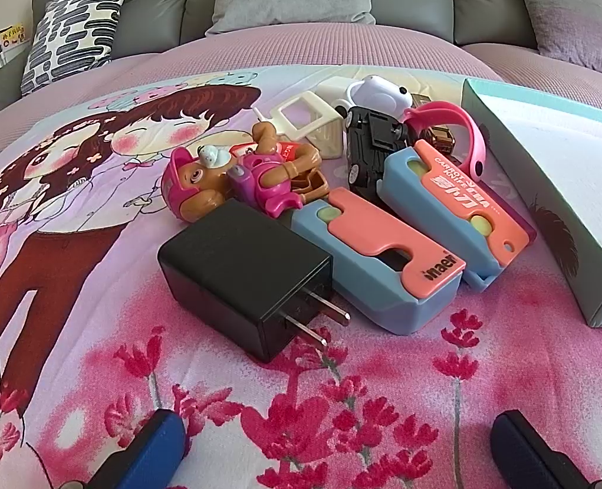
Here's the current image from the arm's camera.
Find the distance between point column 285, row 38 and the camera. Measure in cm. Somewhere near 59.6 cm.
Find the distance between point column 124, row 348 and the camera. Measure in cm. Somewhere near 12.6 cm.
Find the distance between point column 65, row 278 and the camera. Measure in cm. Somewhere near 15.9 cm.
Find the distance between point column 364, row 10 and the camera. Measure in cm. Somewhere near 75.4 cm.
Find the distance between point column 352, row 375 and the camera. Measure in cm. Somewhere near 10.9 cm.
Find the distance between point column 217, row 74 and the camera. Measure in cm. Somewhere near 41.5 cm.
